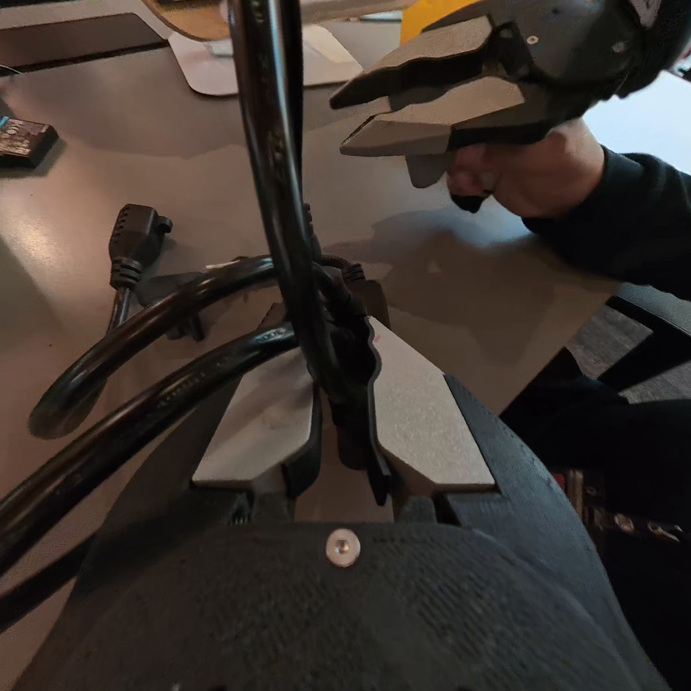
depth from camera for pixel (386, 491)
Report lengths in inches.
3.1 in
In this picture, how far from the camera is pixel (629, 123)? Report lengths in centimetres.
40.9 cm
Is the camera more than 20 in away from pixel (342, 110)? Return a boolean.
false
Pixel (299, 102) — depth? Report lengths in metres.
0.071 m
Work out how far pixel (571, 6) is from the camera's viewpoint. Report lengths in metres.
0.161 m
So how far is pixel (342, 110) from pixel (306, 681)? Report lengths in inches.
18.0 in
